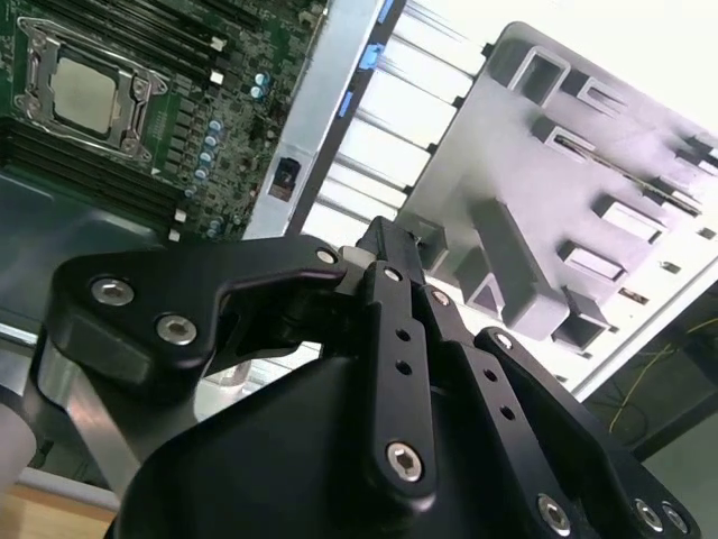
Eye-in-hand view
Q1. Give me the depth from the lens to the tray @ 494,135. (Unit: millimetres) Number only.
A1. 341

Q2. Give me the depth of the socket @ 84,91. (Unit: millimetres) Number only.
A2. 314

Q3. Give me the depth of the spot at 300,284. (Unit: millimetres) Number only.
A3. 108

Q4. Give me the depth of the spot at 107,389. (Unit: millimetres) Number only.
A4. 71

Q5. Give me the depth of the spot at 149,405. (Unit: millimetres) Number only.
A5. 72

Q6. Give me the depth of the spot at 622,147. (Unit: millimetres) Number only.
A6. 340

